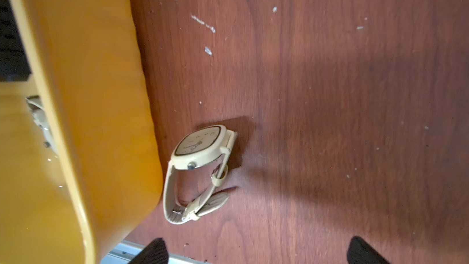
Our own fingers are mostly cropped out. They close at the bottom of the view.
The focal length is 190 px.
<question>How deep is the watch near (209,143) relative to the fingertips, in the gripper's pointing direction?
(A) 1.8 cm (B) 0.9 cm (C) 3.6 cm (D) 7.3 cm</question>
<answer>C</answer>
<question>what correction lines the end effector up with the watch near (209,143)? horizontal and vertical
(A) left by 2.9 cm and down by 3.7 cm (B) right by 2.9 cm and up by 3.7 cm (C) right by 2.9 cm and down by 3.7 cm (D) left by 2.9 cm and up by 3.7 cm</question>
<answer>D</answer>
